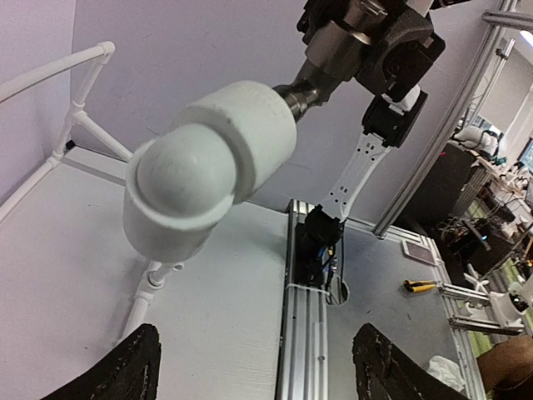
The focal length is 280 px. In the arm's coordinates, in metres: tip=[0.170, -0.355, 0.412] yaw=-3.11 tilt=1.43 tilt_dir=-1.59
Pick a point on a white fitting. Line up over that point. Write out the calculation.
White fitting: at (234, 137)
Going straight down, the gripper lands: below the picture
Offset right in the picture: about -0.026 m
Offset up in the picture: about 0.027 m
Picture right, in the arm's axes = (cos(yaw), sin(yaw)) = (cos(-3.11), sin(-3.11)) = (-1.000, -0.032)
Picture up, in the arm's axes = (-sin(yaw), cos(yaw)) = (0.032, -1.000)
Move = offset right * picture right + offset up * picture up = -0.026 * (-1.000, -0.032) + 0.027 * (0.032, -1.000) = (0.027, -0.026) m
Target = tip + move = (0.170, -0.355) + (0.027, -0.026) = (0.197, -0.381) m
Distance to move = sqrt(0.027^2 + (-0.026)^2) = 0.037 m
Lined up before moving (within 0.02 m)? 0.037 >= 0.02, so no
